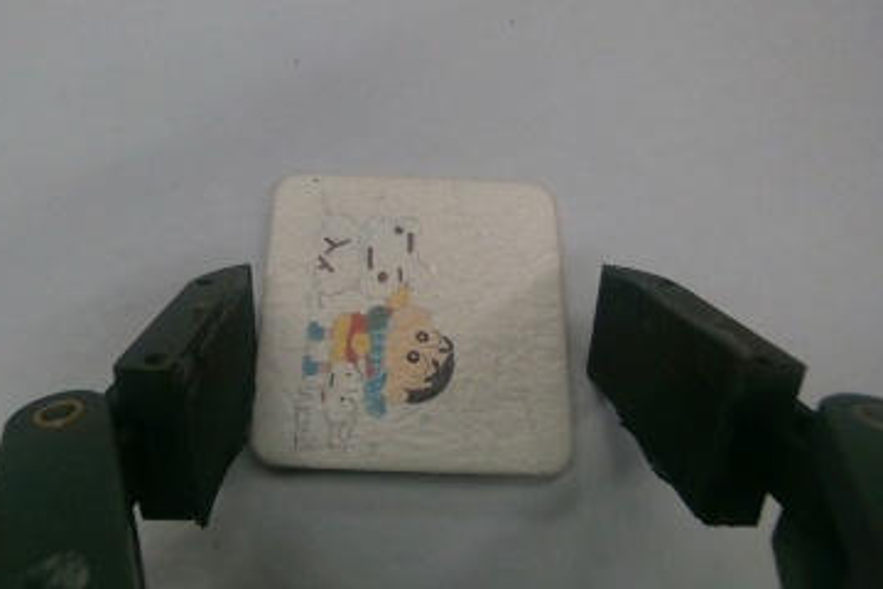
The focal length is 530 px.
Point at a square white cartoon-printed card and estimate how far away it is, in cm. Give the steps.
Position in the image: (415, 374)
Edges: (261, 320), (563, 329)
Apparent size = √((563 − 261)² + (329 − 320)²) = 302 px
True size ≈ 5.1 cm
Distance from the camera = focal length × true size / apparent size = 530 × 5.1 / 302 = 9.0 cm
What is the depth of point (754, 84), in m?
0.124
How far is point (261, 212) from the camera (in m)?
0.115
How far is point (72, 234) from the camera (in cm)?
11.4
